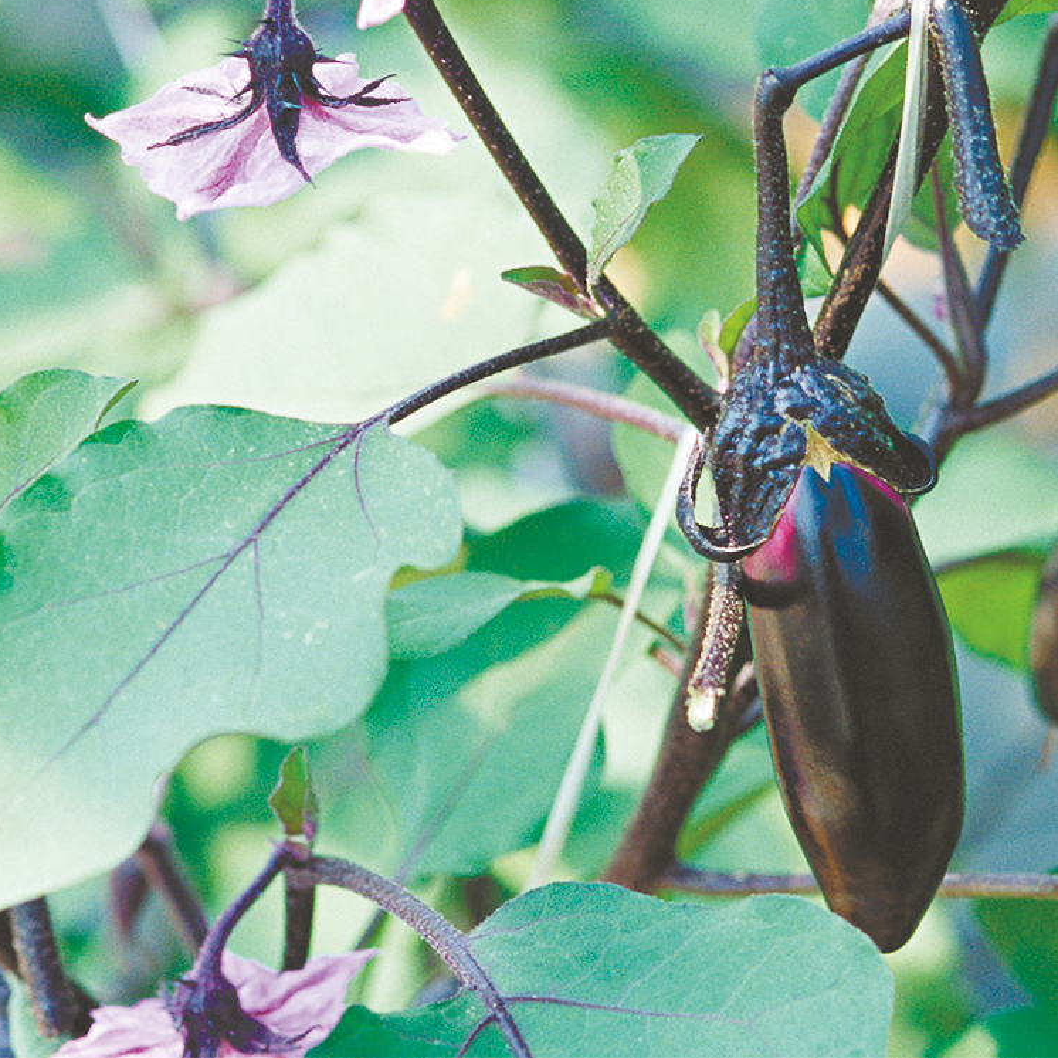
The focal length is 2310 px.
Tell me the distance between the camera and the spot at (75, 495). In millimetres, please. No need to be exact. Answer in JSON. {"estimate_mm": 375}
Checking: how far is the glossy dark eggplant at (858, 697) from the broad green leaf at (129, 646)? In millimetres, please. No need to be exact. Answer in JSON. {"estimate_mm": 117}
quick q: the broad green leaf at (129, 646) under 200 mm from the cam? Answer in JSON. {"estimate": false}
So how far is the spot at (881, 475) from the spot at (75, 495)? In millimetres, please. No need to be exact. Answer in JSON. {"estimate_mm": 132}
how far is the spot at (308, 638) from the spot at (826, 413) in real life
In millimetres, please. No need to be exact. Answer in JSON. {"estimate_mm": 90}
